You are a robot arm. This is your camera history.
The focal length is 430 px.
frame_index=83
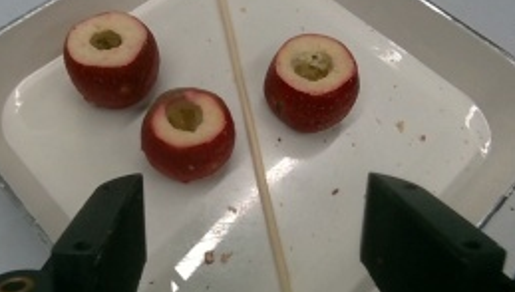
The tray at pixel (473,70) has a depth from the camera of 164 mm.
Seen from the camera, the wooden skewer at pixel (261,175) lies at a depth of 140 mm.
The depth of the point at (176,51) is 163 mm.
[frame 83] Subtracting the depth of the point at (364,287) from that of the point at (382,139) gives 26 mm.
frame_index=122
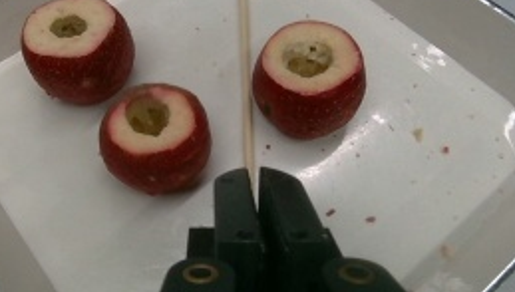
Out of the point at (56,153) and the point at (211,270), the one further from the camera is the point at (56,153).
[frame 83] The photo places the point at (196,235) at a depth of 129 mm.
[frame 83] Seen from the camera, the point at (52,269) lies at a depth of 60 mm.
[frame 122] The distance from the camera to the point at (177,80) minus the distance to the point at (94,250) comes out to 27 mm.
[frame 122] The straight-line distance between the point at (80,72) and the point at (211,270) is 73 mm.
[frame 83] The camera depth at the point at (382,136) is 154 mm.
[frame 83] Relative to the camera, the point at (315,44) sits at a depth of 146 mm.
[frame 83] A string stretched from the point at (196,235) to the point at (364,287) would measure 52 mm.
